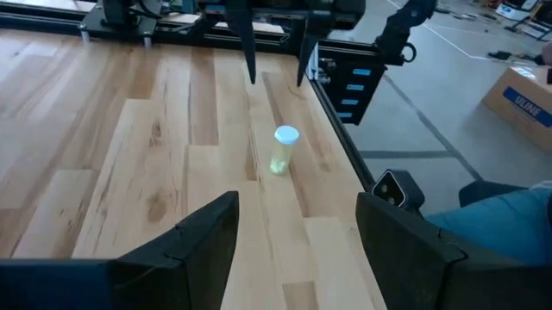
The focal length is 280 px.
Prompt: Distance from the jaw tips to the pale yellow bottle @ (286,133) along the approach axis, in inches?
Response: Counting only the direction the gripper points, the pale yellow bottle @ (286,133) is ahead of the jaw tips by 8.8 in.

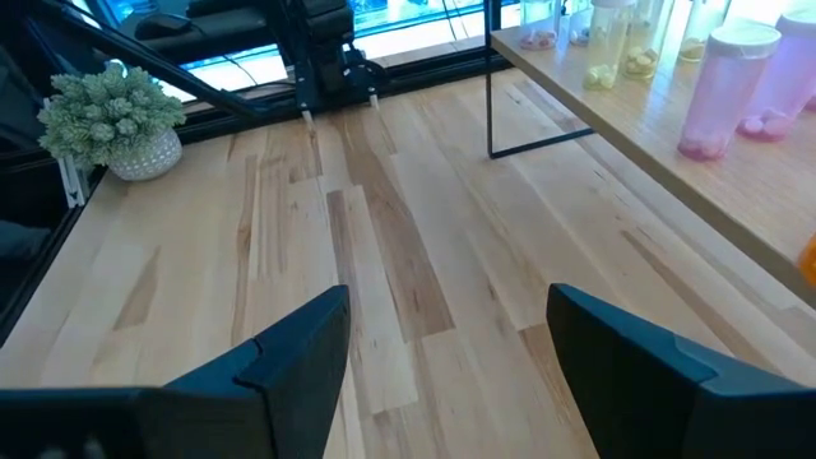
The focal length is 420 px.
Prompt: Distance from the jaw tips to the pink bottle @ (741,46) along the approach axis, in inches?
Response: Counting only the direction the gripper points, the pink bottle @ (741,46) is ahead of the jaw tips by 4.1 in.

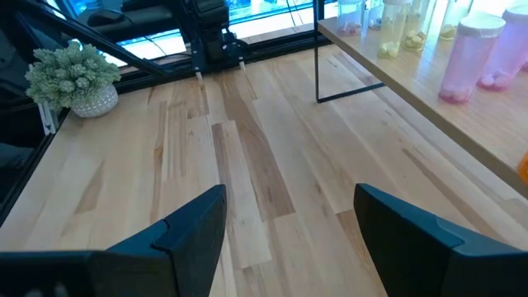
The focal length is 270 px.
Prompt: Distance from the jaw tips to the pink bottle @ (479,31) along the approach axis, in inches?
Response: Counting only the direction the gripper points, the pink bottle @ (479,31) is ahead of the jaw tips by 4.1 in.

